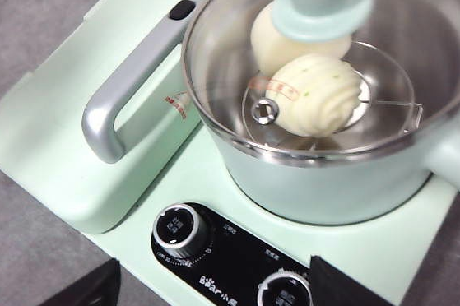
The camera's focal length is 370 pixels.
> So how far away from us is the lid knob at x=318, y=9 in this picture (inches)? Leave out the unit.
6.9
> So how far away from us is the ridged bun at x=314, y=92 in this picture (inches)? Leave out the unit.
8.5
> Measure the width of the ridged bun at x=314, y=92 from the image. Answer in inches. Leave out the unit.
2.2
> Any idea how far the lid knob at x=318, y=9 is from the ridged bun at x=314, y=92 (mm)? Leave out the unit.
51
